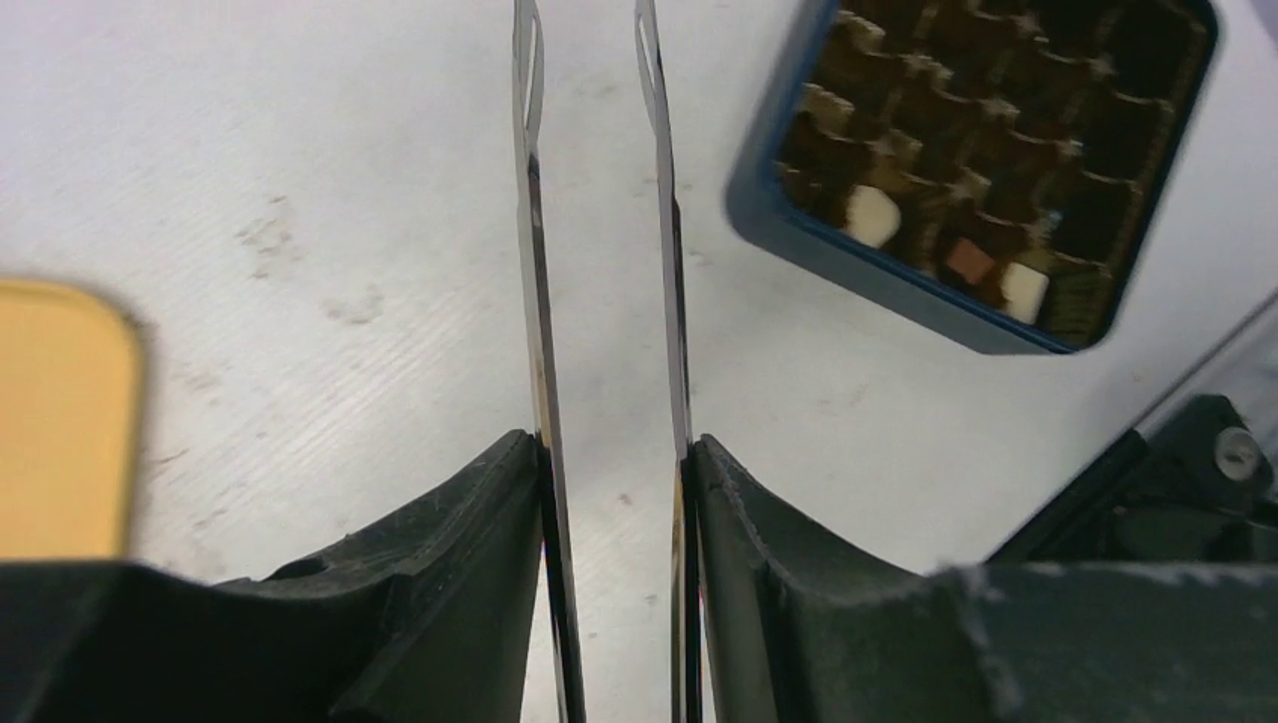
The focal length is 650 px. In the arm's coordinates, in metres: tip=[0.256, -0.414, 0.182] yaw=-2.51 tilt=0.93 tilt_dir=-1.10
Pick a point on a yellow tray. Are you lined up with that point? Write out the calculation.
Yellow tray: at (68, 342)
Going straight down, the gripper lands at: (559, 414)
Offset right in the picture ~ -0.207 m
Offset up in the picture ~ 0.031 m
Picture right, in the arm's axes = (cos(yaw), sin(yaw)) = (cos(-2.51), sin(-2.51)) = (-0.807, -0.590)
Picture up, in the arm's axes = (-sin(yaw), cos(yaw)) = (0.590, -0.807)
Move = offset right * picture right + offset up * picture up = -0.207 * (-0.807, -0.590) + 0.031 * (0.590, -0.807) = (0.185, 0.097) m
New position = tip + move = (0.256, -0.414) + (0.185, 0.097) = (0.441, -0.317) m
Distance to move = sqrt(0.185**2 + 0.097**2) = 0.209 m
Lined up (within 0.02 m)? 0.209 >= 0.02, so no
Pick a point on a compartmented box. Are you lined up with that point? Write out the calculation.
Compartmented box: at (965, 139)
Going straight down, the gripper lands at: (559, 414)
Offset right in the picture ~ 0.188 m
Offset up in the picture ~ 0.131 m
Picture right, in the arm's axes = (cos(yaw), sin(yaw)) = (cos(-2.51), sin(-2.51)) = (-0.807, -0.590)
Picture up, in the arm's axes = (-sin(yaw), cos(yaw)) = (0.590, -0.807)
Move = offset right * picture right + offset up * picture up = 0.188 * (-0.807, -0.590) + 0.131 * (0.590, -0.807) = (-0.074, -0.217) m
New position = tip + move = (0.256, -0.414) + (-0.074, -0.217) = (0.182, -0.631) m
Distance to move = sqrt((-0.074)**2 + (-0.217)**2) = 0.229 m
Lined up (within 0.02 m)? 0.229 >= 0.02, so no
